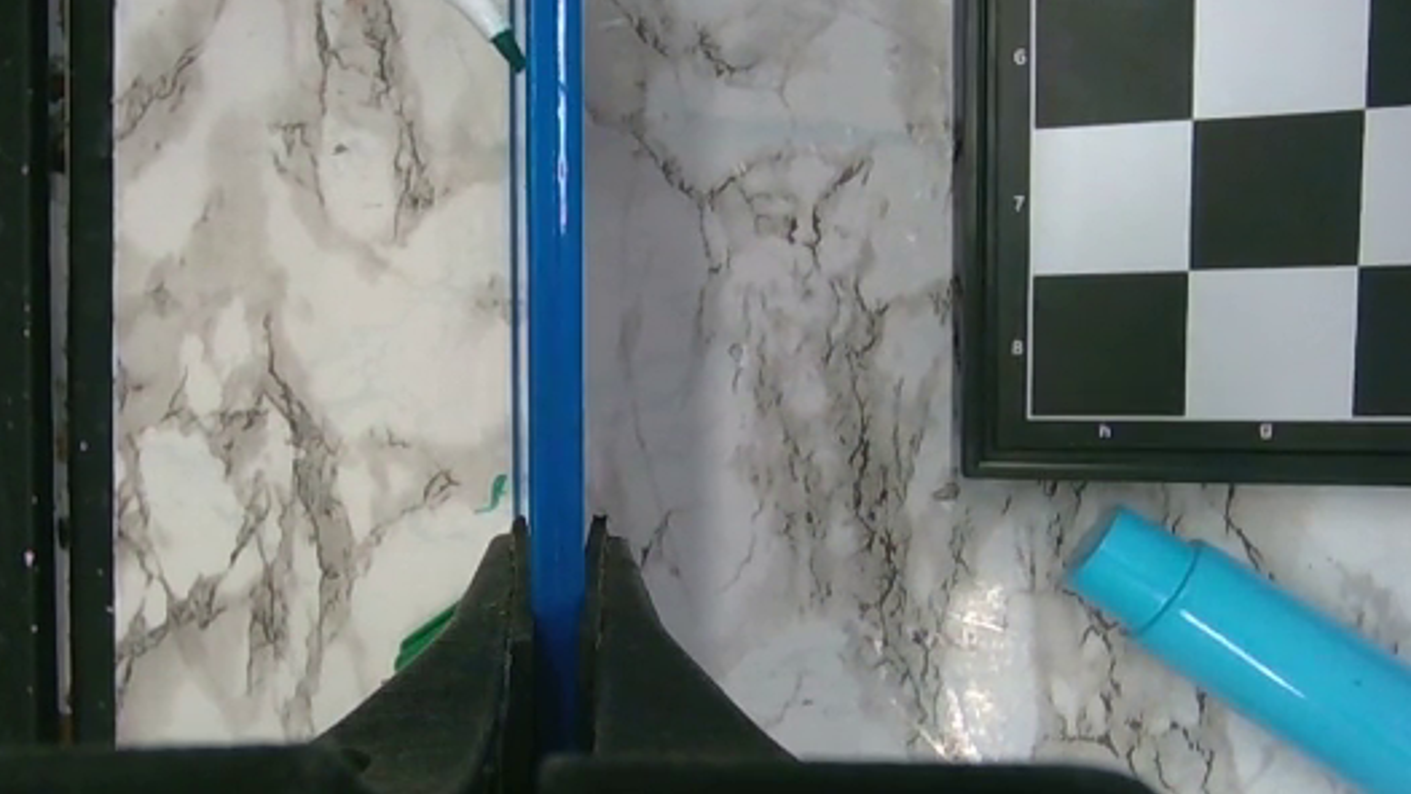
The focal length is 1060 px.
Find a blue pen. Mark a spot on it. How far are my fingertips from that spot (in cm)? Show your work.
Where the fingertips would meet: pixel (570, 563), depth: about 14.9 cm
Blue pen: pixel (1288, 666), depth: about 24.2 cm
Forward = object depth - fingertip depth = 24.2 - 14.9 = 9.3 cm
Right of the fingertips: about 16.3 cm
Down from the fingertips: about 3.7 cm
Straight-line distance = sqrt(forward^2 + right^2 + down^2) = sqrt(9.3^2 + 16.3^2 + 3.7^2) = 19.1 cm
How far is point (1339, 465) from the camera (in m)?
0.245
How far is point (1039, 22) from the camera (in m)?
0.255
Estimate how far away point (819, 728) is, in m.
0.305
